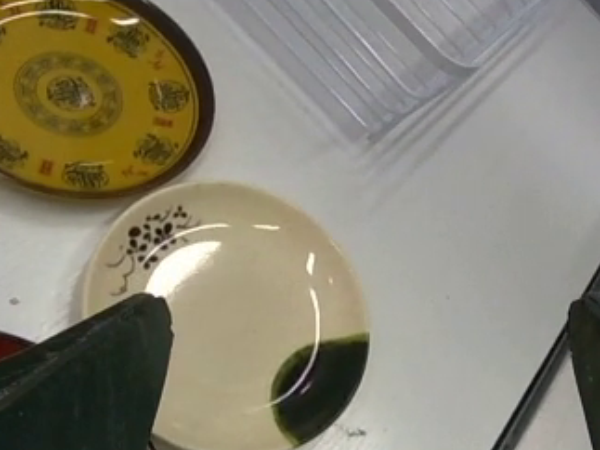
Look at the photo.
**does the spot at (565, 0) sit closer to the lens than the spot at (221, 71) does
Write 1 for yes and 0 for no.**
0

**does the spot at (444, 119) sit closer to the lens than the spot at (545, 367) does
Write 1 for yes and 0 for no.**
0

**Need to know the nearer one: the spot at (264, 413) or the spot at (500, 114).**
The spot at (264, 413).

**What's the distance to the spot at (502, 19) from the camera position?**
63.1 cm.

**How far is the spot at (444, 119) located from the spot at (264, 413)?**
27.2 cm.

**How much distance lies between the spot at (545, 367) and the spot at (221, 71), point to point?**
28.5 cm.

